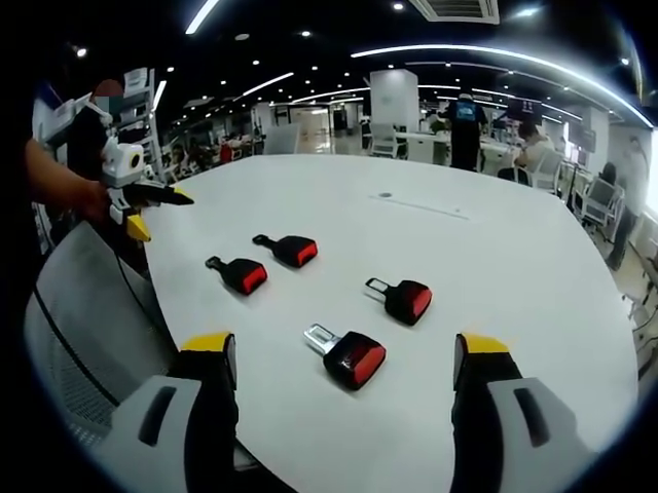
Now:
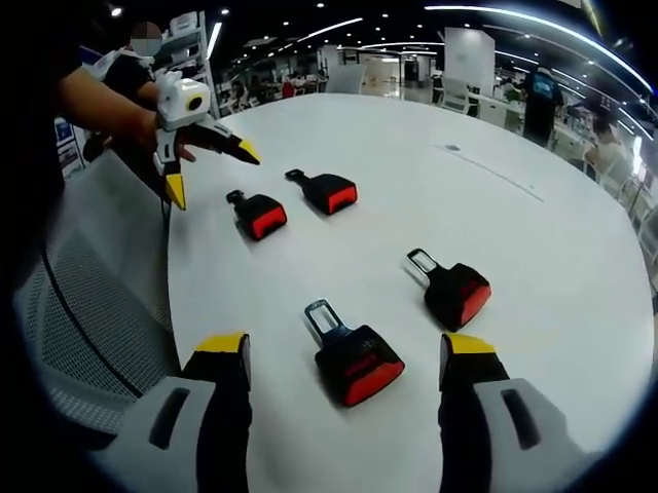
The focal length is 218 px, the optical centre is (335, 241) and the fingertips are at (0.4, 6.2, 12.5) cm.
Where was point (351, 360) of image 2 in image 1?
[348, 352]
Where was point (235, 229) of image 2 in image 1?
[224, 289]
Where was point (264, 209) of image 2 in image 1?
[248, 269]
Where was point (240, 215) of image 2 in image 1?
[225, 277]
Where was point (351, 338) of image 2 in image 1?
[343, 341]
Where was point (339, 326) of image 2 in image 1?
[333, 337]
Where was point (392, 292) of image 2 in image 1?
[360, 310]
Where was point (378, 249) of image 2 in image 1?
[343, 284]
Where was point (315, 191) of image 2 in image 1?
[283, 251]
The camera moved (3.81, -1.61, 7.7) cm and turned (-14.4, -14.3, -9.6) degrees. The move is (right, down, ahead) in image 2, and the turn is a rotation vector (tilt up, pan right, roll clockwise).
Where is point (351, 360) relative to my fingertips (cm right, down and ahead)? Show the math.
In image 1: (348, 352)
Lens distortion: noticeable, but triangulation still works here
Without the rotation = (348, 352) rotated by (14.4, 14.3, 9.6) degrees = (387, 297)
Parallax in y = 297 - 360 = -63 px
Pixels from centre = 297 - 241 = 56 px
Depth = (focal length * move down - pixels from centre * move ahead) / parallax = (218 * (-1.61) - 56 * 7.7) / (-63) = (-350.98 - 431.2) / (-63) = -782.18 / (-63) = 12.4 cm
Right of the camera ≈ 1.0 cm
Down from the camera ≈ 7.6 cm
From the fingertips = (right, down, depth) - fingertips = (1.0, 7.6, 12.4) - (0.4, 6.2, 12.5) = (0.6, 1.4, -0.1) cm
Between the fingers? maybe
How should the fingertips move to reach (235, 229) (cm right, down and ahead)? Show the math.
In image 1: (224, 289)
Lens distortion: too large to triangulate
Estimated depth ≈ 28.7 cm
Right of the camera ≈ -14.2 cm
Down from the camera ≈ -1.7 cm
From the fingertips = (right, down, depth) - fingertips = (-14.2, -1.7, 28.7) - (0.4, 6.2, 12.5) = (-14.6, -7.9, 16.2) cm
Between the fingers? no
